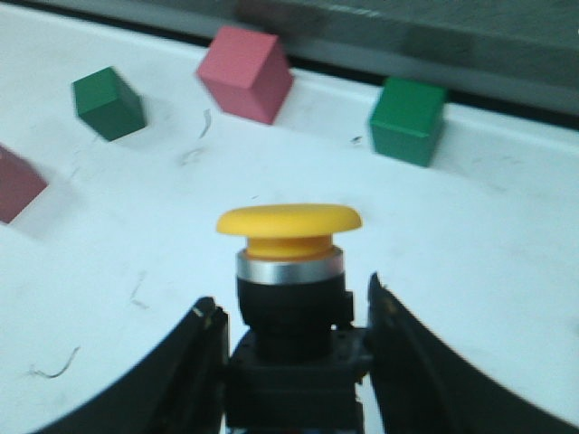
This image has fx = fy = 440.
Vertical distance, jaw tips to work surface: 0.225 meters.
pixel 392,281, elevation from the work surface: 0.000 meters.
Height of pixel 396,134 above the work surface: 0.041 meters.
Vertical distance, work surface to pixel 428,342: 0.248 meters.
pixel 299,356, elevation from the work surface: 0.239 meters.
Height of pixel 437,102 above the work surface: 0.048 meters.
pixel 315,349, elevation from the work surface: 0.238 meters.
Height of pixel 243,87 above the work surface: 0.059 meters.
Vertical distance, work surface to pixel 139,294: 0.000 meters.
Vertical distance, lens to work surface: 0.342 meters.
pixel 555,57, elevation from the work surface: 0.079 meters.
